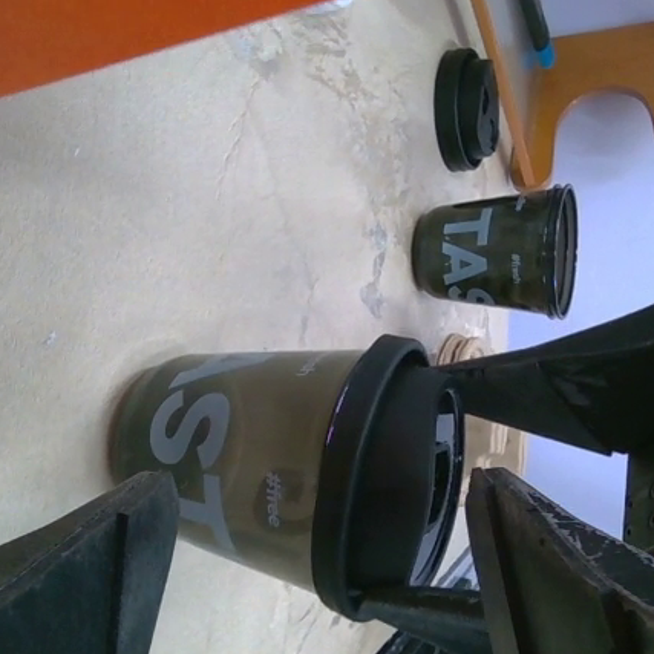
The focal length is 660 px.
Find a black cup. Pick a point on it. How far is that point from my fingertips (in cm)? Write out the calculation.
Where the fingertips would meet: at (324, 483), depth ≈ 14.8 cm
Black cup: at (495, 244), depth ≈ 41.9 cm
Ahead = object depth − fingertip depth = 41.9 − 14.8 = 27.1 cm
Right of the fingertips ≈ 9.5 cm
Down from the fingertips ≈ -10.6 cm
Total distance = √(ahead² + right² + down²) = √(27.1² + 9.5² + (-10.6)²) = 30.6 cm
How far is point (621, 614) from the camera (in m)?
0.076
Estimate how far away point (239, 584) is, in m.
0.303
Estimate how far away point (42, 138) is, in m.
0.193
